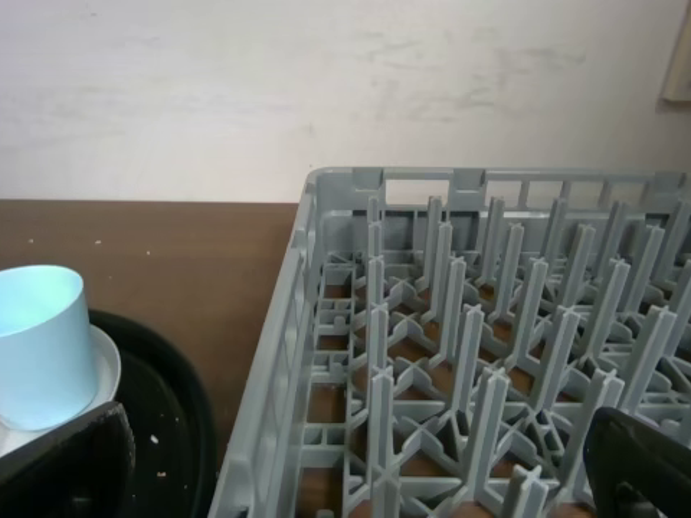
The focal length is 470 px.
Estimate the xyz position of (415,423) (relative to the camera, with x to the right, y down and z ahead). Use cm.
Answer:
(4.3, 10.0, 28.2)

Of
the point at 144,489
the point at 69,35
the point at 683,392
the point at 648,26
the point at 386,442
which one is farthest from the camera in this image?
the point at 69,35

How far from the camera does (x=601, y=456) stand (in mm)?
89

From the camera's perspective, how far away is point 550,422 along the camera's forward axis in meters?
0.285

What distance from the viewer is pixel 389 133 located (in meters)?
0.583

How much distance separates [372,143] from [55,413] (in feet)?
1.448

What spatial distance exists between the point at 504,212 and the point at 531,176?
4.5cm

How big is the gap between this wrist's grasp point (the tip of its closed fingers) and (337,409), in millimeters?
227

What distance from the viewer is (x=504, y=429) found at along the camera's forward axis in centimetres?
27.5

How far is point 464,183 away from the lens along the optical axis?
0.448 meters

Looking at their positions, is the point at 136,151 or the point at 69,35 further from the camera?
the point at 136,151

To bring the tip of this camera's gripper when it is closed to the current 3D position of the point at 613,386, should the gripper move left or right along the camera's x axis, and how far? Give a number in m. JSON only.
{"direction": "right", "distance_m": 0.123}

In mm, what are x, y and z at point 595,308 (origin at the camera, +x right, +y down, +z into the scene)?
(179, 36, 331)

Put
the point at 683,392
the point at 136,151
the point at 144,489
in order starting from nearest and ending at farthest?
the point at 144,489
the point at 683,392
the point at 136,151

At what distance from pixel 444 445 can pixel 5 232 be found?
1.867 feet

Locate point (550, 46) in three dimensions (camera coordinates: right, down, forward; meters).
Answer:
(0.233, -0.241, 0.523)

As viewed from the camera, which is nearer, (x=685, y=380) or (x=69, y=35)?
(x=685, y=380)

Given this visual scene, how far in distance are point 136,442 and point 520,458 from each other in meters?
0.232

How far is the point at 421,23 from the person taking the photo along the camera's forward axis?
0.520 meters

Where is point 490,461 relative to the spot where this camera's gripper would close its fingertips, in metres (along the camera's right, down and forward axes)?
(0.075, 0.072, 0.149)

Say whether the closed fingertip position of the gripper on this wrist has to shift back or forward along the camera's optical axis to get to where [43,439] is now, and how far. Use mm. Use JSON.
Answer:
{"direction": "back", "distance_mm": 20}

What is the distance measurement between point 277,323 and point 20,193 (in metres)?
0.602

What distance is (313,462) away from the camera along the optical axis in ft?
0.897

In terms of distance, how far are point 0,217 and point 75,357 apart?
1.429 feet

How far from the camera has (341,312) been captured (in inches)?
15.34

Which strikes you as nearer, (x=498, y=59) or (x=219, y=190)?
(x=498, y=59)

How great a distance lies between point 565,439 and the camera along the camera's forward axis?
28.1 cm
